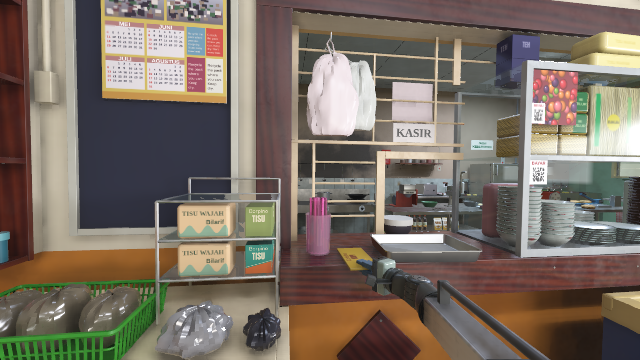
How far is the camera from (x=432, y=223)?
17.182ft

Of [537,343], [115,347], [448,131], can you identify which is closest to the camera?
[115,347]

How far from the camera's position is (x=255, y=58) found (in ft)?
3.37

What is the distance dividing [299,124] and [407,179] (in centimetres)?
239.0

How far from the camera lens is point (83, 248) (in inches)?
38.16

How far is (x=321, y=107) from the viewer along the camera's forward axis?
40.49 inches

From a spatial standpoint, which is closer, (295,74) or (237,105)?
(237,105)

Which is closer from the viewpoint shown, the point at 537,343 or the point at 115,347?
the point at 115,347

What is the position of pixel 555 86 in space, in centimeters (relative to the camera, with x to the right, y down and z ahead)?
(88.4, -35.1, 96.5)

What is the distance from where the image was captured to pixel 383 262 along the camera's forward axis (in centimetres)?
73.6

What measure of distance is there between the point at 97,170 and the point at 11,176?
9.00 inches

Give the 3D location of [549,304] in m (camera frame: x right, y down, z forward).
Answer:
(1.107, 0.600, 1.240)

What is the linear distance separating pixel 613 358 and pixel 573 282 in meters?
0.26

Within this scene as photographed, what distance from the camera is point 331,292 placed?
0.87m

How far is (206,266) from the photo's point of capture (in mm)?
756

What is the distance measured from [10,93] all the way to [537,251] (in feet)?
6.35

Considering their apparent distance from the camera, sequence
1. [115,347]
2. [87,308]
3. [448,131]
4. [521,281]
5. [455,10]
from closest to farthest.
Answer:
[115,347] → [87,308] → [521,281] → [455,10] → [448,131]

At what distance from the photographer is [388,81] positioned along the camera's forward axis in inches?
183.17

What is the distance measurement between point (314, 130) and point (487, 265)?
82.3cm

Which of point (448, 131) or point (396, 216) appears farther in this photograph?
point (448, 131)

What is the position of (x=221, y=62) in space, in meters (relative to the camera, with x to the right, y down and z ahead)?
(-0.377, -0.449, 0.984)

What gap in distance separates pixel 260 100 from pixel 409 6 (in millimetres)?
739

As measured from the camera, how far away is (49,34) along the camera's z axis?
0.92m
